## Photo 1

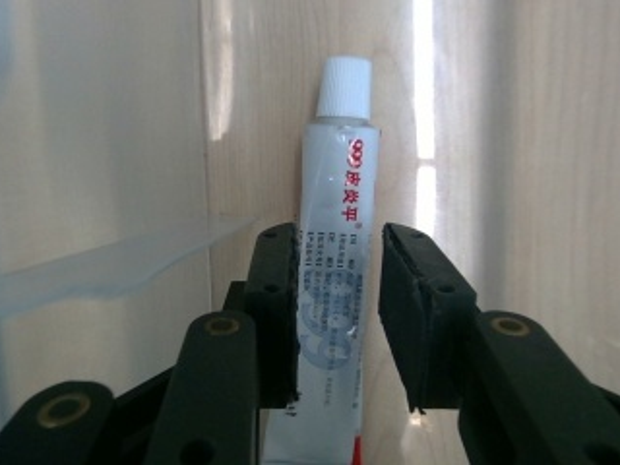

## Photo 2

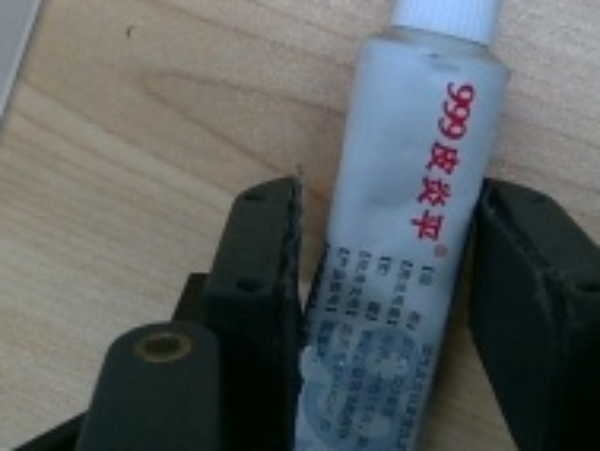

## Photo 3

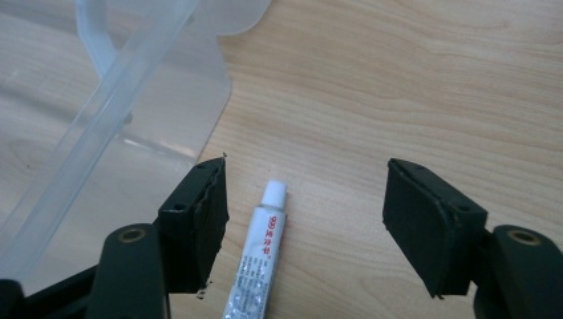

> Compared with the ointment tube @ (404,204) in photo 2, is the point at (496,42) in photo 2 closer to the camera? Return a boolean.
false
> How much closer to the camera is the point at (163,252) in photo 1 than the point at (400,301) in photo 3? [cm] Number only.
3.0
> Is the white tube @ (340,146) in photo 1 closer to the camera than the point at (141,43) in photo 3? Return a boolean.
true
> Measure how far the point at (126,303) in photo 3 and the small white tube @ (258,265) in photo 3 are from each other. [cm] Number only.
12.2
